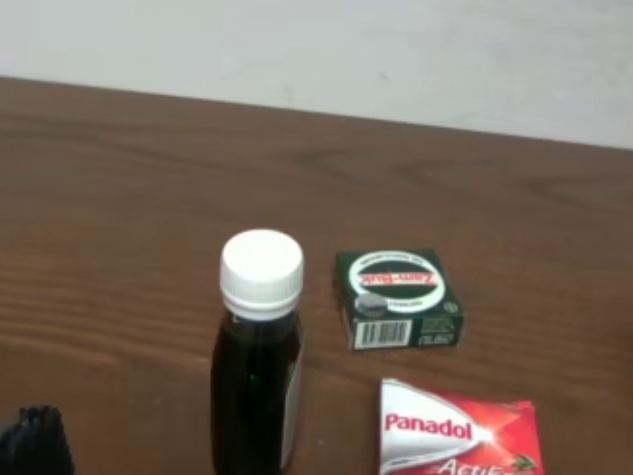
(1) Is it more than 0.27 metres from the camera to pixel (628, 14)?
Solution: yes
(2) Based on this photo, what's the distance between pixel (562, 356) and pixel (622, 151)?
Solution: approximately 0.325 metres
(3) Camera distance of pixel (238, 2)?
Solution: approximately 0.558 metres
